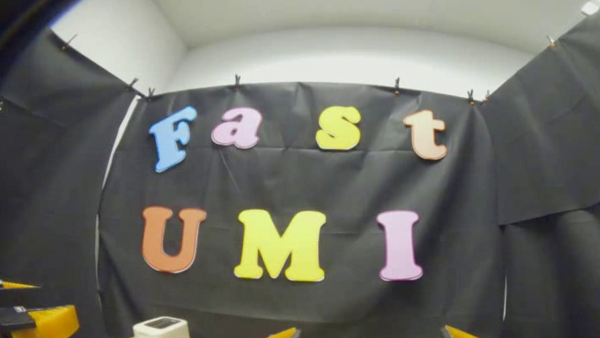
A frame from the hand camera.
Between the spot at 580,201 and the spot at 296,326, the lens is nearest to the spot at 580,201.
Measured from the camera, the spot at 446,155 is 42.4 inches away.
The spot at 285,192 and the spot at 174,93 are 43.4 inches apart.
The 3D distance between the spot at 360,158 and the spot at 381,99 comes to 16.8 inches.
